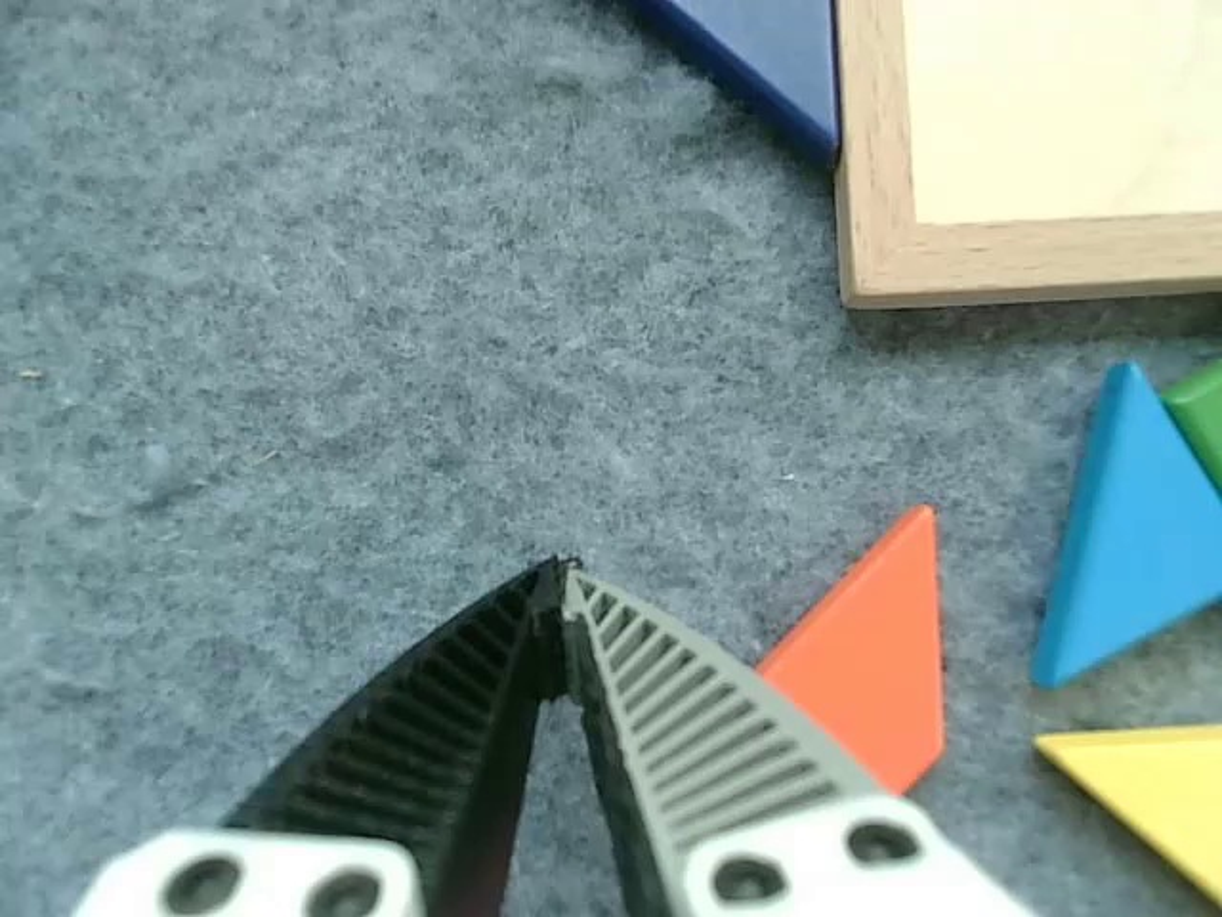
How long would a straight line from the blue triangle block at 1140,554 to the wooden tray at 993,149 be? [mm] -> 60
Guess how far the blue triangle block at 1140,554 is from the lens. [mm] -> 119
